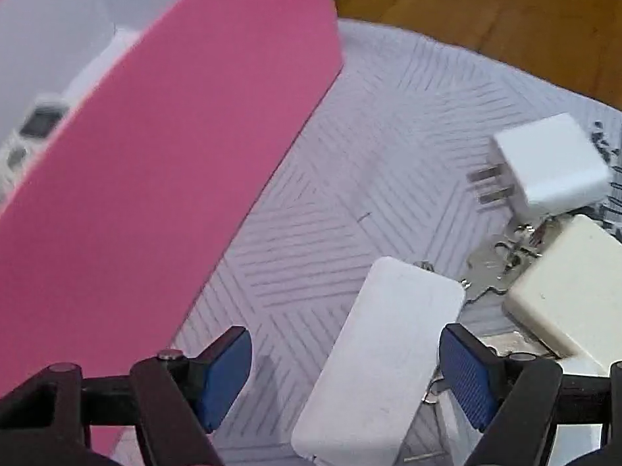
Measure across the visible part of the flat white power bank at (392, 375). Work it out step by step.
Physical span ≈ 4.1 cm
Edge pixels: (331, 349), (427, 391)
Apparent span = sqrt((427 - 331)^2 + (391 - 349)^2) = 105 px
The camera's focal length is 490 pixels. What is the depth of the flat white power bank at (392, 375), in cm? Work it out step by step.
Depth = focal length * physical span / apparent span = 490 * 4.1 / 105 = 19.1 cm
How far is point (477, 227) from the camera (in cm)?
20.8
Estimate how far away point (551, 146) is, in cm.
19.3
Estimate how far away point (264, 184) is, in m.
0.234
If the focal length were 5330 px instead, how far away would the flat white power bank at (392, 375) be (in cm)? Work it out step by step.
Depth = focal length * physical span / apparent span = 5330 * 4.1 / 105 = 208.1 cm
